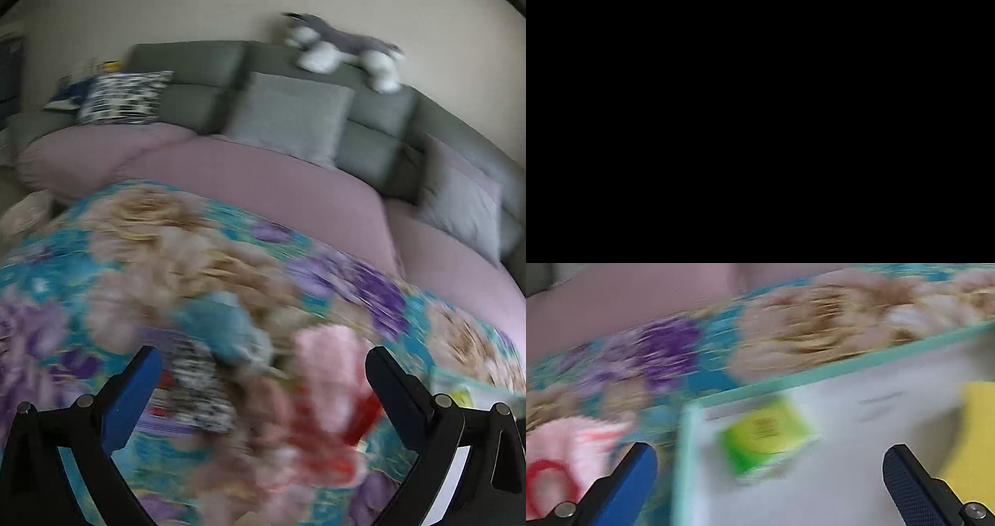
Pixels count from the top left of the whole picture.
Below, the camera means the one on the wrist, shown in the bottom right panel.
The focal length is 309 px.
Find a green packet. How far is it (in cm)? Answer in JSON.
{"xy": [767, 440], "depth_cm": 21.5}
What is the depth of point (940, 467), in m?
0.181
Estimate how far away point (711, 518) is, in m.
0.206
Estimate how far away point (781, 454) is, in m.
0.209
